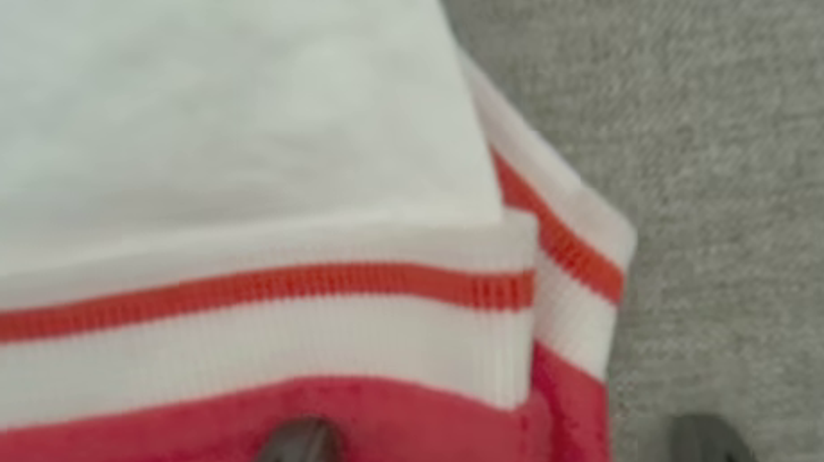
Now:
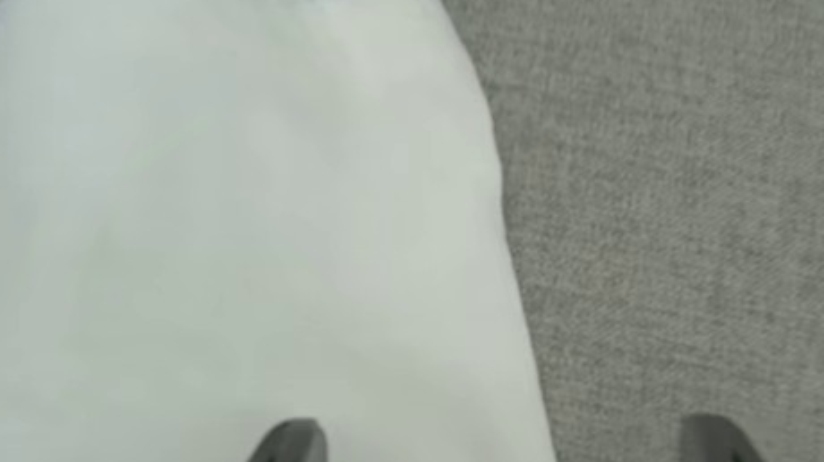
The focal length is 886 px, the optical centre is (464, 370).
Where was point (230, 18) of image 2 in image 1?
out of view
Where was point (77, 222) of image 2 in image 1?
out of view
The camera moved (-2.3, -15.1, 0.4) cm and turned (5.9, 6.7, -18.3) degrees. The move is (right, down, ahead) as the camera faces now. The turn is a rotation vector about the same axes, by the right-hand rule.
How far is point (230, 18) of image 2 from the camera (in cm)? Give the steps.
In image 1: out of view, so can't triangulate
Estimated depth ≈ 13.5 cm
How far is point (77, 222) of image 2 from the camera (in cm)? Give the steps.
In image 1: out of view, so can't triangulate
Estimated depth ≈ 12.5 cm
